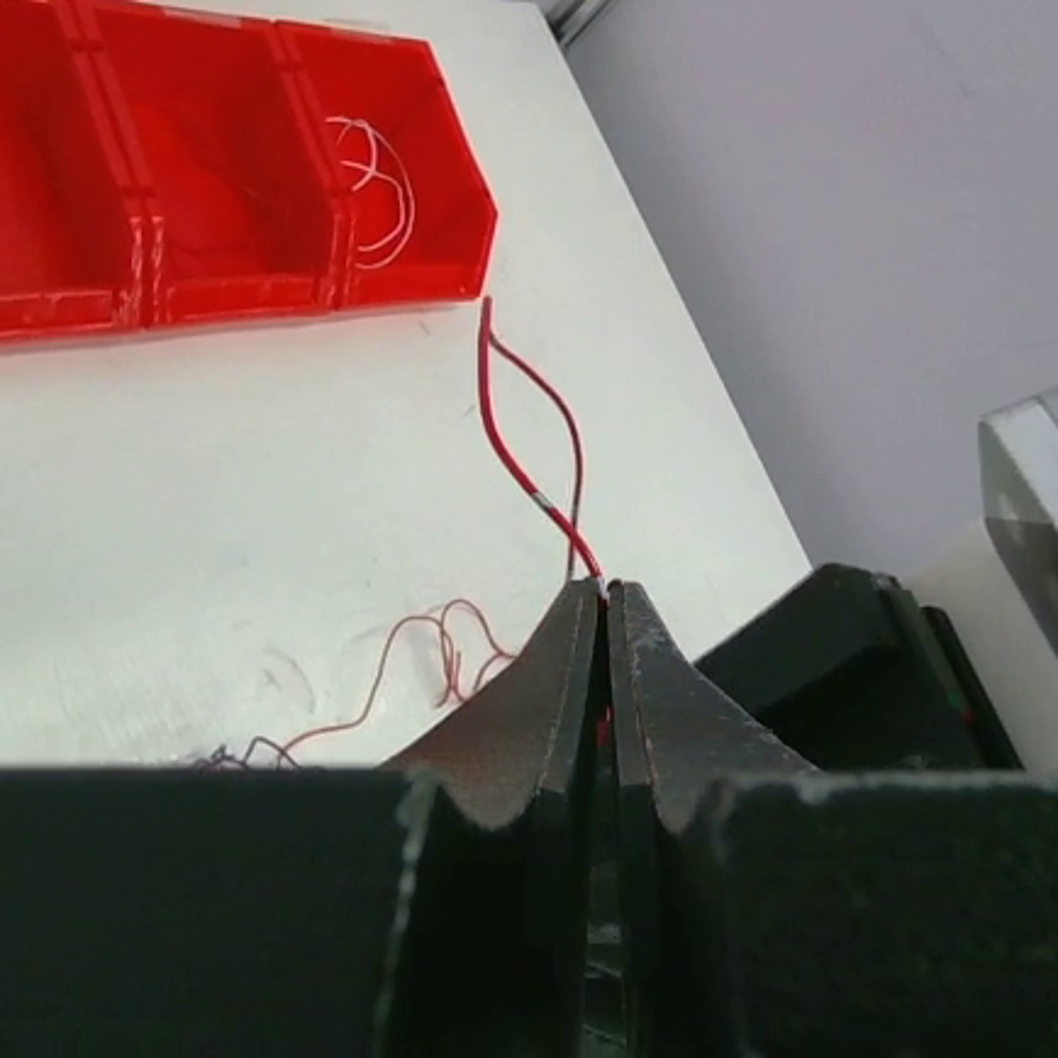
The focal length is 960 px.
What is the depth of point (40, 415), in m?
0.511
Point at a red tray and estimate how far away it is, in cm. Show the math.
Pixel: (74, 166)
Opposite edges: (146, 5), (176, 323)
Size in pixels = sqrt((176 - 146)**2 + (323 - 5)**2) = 319 px
Physical size ~ 18.0 cm
Distance = focal length * physical size / size in pixels = 960 * 18.0 / 319 = 54.2 cm
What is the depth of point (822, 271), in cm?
85.3
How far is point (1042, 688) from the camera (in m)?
0.180
